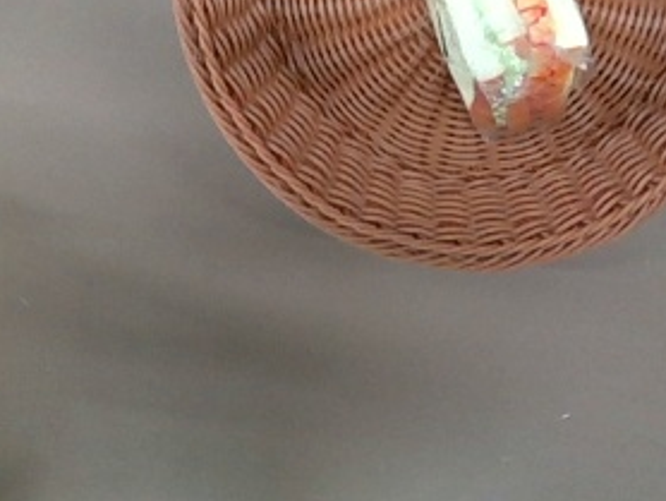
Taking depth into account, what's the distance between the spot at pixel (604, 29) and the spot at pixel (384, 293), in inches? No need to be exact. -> ~8 in.
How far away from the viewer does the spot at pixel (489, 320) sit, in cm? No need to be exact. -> ~56 cm.
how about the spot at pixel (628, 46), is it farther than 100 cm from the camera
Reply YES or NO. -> NO.
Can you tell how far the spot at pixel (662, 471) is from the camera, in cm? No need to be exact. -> ~59 cm.
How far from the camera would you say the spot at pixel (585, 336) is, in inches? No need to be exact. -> ~22 in.
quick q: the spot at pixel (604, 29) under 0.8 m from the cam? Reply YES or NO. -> YES.
